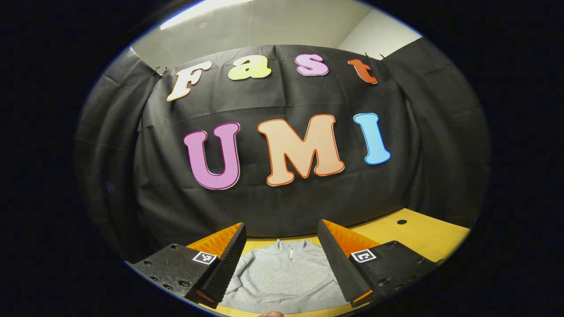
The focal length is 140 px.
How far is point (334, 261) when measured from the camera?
7.5 centimetres

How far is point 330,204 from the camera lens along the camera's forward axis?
1.884 feet

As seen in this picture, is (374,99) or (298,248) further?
(374,99)

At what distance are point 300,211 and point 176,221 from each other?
666 mm

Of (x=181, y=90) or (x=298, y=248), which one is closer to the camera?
(x=298, y=248)

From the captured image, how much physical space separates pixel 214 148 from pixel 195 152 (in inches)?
4.12

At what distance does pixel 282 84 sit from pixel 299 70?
0.171 m

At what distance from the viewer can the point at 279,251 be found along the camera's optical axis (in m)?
0.455

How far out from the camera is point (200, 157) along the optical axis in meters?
0.574

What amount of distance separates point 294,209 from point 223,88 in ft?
2.517

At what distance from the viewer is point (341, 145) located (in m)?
0.597

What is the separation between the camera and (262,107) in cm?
59.7

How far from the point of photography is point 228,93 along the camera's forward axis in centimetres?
59.5

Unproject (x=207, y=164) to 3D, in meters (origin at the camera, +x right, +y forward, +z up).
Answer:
(-0.339, 0.579, -0.017)

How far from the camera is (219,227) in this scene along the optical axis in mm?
590

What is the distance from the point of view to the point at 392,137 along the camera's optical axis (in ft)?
1.940

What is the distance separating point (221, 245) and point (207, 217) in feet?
2.100

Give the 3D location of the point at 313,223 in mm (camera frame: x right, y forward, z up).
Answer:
(149, 582, -333)

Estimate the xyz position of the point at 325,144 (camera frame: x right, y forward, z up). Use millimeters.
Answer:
(191, 594, 82)

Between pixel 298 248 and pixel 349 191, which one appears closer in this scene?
pixel 298 248

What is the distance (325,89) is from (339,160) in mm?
423
